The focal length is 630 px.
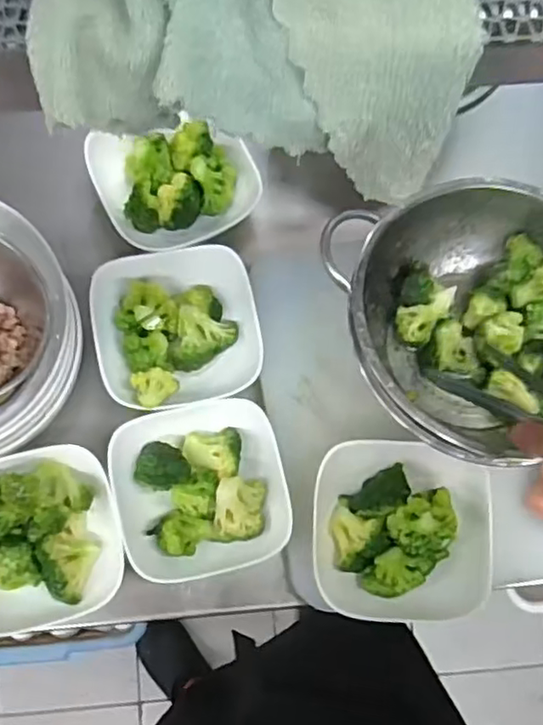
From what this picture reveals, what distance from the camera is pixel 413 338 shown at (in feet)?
1.855

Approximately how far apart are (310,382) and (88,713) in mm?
1103

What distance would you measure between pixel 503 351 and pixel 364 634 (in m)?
0.351

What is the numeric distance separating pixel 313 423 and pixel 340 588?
14.9cm

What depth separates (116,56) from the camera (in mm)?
212

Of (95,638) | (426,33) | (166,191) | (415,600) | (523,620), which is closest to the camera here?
(426,33)

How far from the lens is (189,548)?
54.1 cm

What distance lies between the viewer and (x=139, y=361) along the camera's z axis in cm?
58.3

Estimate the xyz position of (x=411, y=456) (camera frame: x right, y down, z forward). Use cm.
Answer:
(12.4, 8.5, 56.2)

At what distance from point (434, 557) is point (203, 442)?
0.224 metres

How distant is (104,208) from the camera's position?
0.635 metres

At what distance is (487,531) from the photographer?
53.1 cm

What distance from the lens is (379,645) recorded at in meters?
0.662

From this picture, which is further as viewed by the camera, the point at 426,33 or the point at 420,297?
the point at 420,297

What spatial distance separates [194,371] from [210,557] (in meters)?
0.177

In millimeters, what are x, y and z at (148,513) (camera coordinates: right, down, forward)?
(-113, 139, 564)

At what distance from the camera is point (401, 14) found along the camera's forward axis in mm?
227

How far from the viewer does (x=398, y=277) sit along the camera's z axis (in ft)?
1.930

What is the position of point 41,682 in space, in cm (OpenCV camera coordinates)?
(-50.5, 70.1, 128.7)

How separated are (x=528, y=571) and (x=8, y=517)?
0.473 m

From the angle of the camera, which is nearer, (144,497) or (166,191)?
(144,497)

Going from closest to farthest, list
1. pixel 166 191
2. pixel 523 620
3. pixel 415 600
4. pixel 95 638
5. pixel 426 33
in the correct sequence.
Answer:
pixel 426 33 → pixel 415 600 → pixel 166 191 → pixel 95 638 → pixel 523 620
